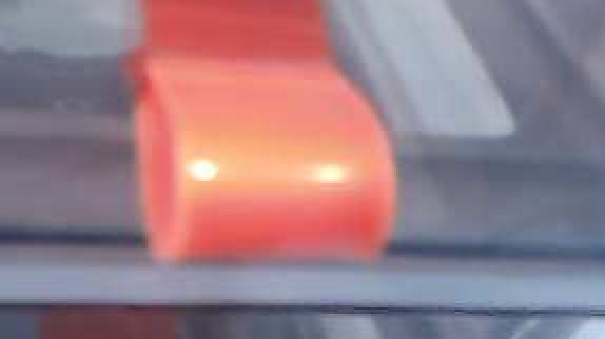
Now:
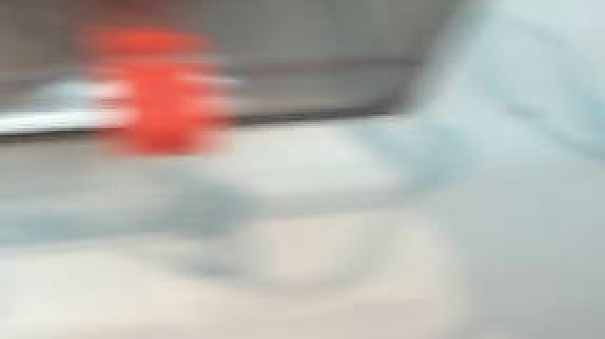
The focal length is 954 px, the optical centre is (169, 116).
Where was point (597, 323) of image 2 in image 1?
out of view
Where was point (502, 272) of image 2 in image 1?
out of view
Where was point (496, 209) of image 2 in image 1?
out of view
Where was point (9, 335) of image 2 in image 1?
out of view
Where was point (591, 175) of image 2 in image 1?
out of view
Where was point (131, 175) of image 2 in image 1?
out of view
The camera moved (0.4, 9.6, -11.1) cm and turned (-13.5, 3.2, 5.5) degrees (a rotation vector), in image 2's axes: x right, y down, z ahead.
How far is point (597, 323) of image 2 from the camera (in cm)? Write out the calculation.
Same point in image 1: out of view, so can't triangulate
Depth ≈ 23.8 cm
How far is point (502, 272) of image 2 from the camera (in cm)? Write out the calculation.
Same point in image 1: out of view, so can't triangulate
Depth ≈ 24.3 cm
